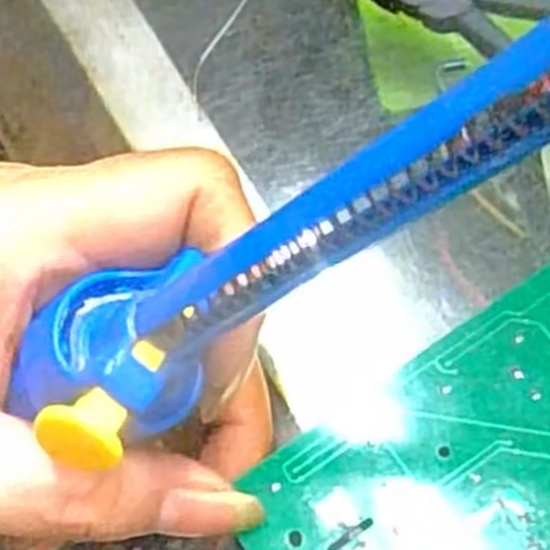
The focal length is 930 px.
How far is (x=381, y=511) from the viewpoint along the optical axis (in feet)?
0.672

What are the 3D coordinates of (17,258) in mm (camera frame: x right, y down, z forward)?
(-50, -3, 187)

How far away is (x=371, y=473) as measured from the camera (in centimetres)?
20.9

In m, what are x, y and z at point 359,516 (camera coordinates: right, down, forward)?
(0.019, 0.054, 0.205)

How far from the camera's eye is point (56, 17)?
296 mm

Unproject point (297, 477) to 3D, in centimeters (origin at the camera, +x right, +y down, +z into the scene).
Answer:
(0.5, 4.6, 21.0)

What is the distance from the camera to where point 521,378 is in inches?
8.47

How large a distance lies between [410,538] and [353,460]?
2.2 centimetres

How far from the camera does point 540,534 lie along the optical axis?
199 millimetres

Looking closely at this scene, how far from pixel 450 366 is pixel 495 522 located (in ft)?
0.125

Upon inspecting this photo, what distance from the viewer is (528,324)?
220 millimetres

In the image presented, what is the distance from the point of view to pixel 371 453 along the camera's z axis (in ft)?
0.688

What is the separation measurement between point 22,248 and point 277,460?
72 millimetres

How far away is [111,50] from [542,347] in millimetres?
158

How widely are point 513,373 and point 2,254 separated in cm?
11.6

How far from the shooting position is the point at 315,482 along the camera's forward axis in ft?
0.686

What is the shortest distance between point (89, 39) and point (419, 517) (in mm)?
177

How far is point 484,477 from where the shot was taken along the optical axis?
8.12 inches
